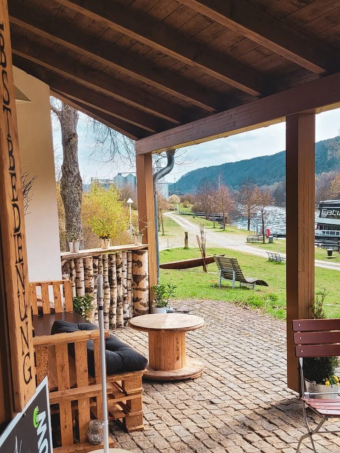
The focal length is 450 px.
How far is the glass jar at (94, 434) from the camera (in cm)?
331.1
